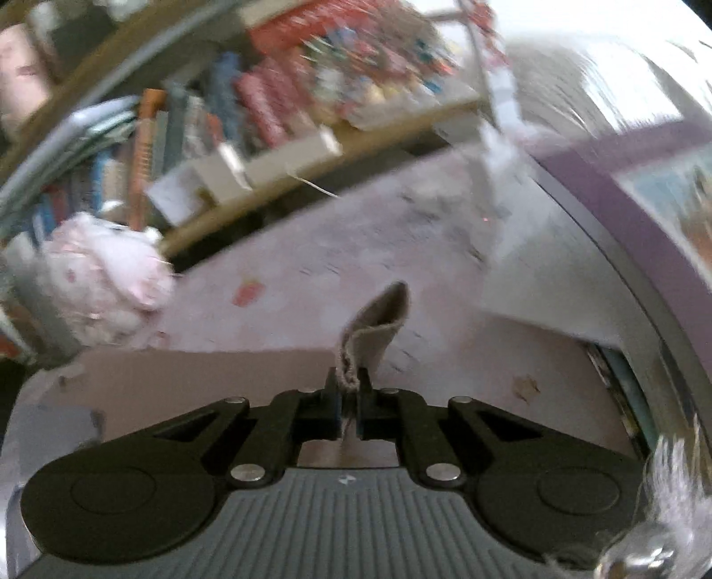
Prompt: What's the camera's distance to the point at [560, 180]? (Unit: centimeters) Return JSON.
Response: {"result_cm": 10.4}

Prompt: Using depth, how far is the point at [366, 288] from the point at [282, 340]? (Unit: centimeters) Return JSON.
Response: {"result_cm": 8.0}

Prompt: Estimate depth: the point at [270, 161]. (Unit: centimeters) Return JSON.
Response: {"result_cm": 39.3}

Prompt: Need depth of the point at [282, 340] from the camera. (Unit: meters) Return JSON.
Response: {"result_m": 0.267}

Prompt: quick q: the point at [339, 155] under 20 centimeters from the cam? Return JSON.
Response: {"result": false}

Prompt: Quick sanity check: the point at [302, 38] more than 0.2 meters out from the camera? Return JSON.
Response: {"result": true}

